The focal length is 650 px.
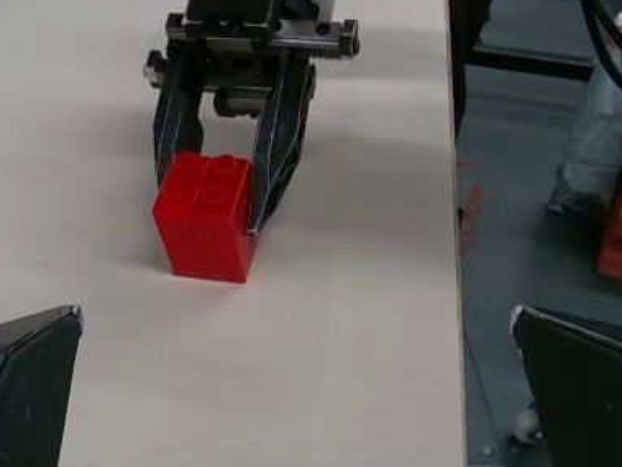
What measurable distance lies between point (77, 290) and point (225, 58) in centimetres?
11.6

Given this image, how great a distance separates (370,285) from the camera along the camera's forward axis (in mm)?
253

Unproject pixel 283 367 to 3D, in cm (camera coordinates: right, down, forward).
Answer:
(-1.0, 4.7, 22.1)

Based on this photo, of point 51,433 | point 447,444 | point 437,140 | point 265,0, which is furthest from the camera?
point 437,140

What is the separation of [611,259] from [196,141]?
1.098 metres

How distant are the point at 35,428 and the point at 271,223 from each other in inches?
8.11

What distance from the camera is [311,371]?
22.0 cm

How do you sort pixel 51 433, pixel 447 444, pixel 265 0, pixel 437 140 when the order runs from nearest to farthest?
pixel 51 433, pixel 447 444, pixel 265 0, pixel 437 140

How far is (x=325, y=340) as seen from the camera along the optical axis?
0.758ft

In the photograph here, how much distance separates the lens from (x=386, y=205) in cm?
29.1

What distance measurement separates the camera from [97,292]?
0.246 meters

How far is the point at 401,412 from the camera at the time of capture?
0.209m

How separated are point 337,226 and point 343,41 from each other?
0.243 ft

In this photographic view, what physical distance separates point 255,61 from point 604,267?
1.110 meters

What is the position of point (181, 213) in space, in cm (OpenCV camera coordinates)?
(-4.7, -0.7, 23.2)

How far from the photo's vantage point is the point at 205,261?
0.807 feet

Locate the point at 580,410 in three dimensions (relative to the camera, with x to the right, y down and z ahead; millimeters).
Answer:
(35, 23, 87)

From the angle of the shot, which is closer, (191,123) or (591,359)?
(591,359)

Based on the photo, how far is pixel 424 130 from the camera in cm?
34.2

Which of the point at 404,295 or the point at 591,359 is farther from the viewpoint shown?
the point at 404,295

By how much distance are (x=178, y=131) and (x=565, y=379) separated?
20.6cm

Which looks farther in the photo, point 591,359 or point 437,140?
point 437,140

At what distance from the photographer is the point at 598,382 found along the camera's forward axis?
0.083 metres
